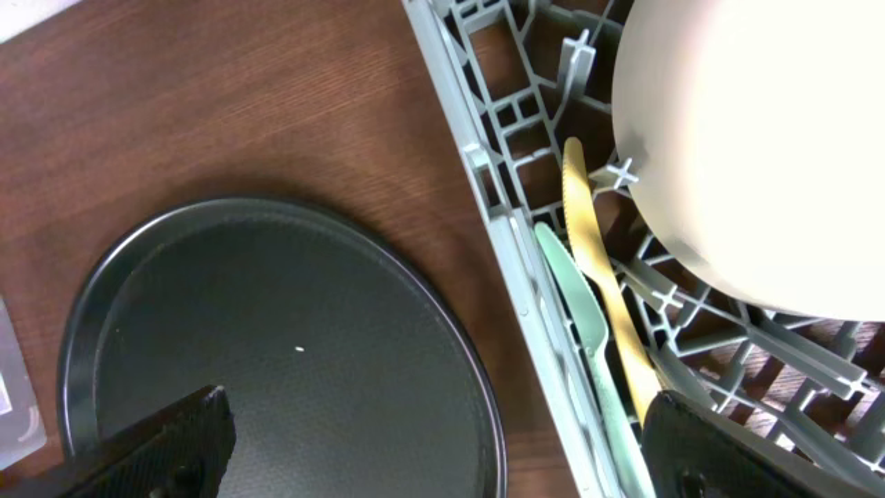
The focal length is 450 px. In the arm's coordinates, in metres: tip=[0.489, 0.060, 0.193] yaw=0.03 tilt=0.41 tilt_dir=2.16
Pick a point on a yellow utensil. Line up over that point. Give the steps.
Yellow utensil: pixel (582, 226)
Where the gripper would land: (510, 277)
Offset right in the picture ≈ 0.041 m
Offset up in the picture ≈ 0.034 m
Picture right, in the arm's axes = (cos(yaw), sin(yaw)) = (cos(0.03), sin(0.03)) = (1.000, 0.030)
Picture up, in the arm's axes = (-sin(yaw), cos(yaw)) = (-0.030, 1.000)
Move = offset right × picture right + offset up × picture up = 0.041 × (1.000, 0.030) + 0.034 × (-0.030, 1.000) = (0.040, 0.035) m
New position = tip + move = (0.489, 0.060) + (0.040, 0.035) = (0.529, 0.095) m
Distance to move = √(0.040² + 0.035²) = 0.053 m
Lined up before moving (within 0.02 m)? 0.053 ≥ 0.02, so no
